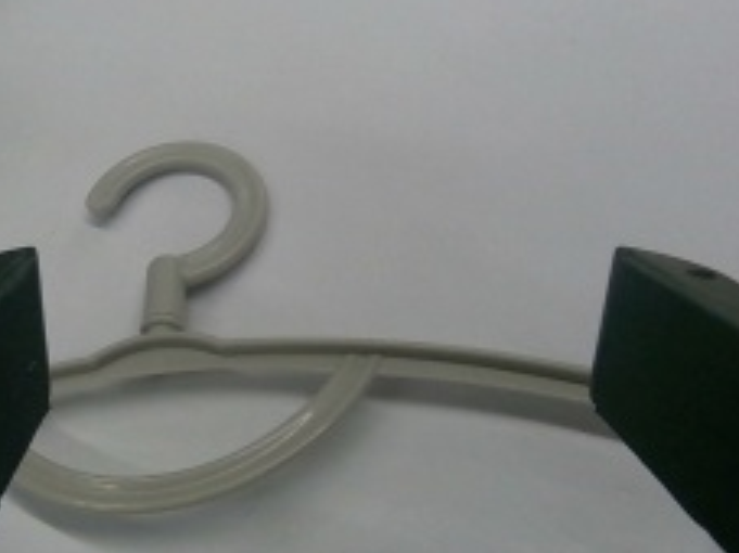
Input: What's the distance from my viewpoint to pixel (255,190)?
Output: 24.6 centimetres
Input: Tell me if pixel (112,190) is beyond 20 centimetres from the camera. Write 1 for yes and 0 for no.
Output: 1
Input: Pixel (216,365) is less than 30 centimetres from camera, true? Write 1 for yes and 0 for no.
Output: 1
